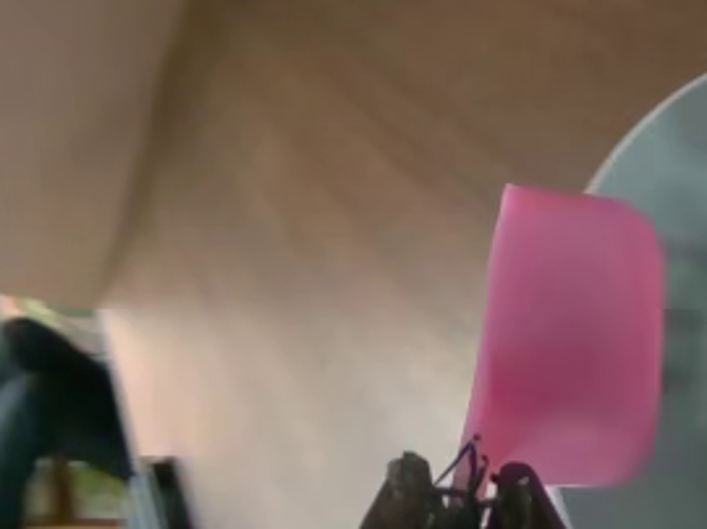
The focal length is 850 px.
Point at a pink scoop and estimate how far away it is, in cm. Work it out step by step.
Pixel: (566, 399)
Endpoints: (485, 326), (661, 353)
Apparent size = sqrt((661 - 485)**2 + (353 - 326)**2) = 178 px
Physical size ~ 2.3 cm
Depth = focal length * physical size / apparent size = 850 * 2.3 / 178 = 11.0 cm
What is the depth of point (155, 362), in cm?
72.7
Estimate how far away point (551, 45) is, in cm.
36.2
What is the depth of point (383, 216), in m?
0.452
